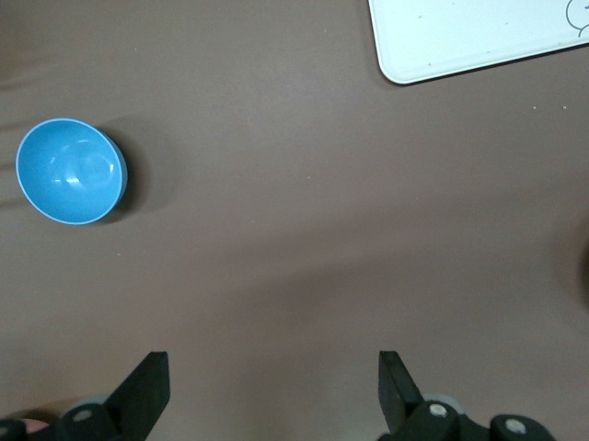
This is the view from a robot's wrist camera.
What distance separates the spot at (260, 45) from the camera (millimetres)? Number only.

468

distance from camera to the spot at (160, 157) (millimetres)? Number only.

498

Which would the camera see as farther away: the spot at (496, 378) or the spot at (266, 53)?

spot at (496, 378)

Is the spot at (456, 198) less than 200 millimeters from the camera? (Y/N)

N

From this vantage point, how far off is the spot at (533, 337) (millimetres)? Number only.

545

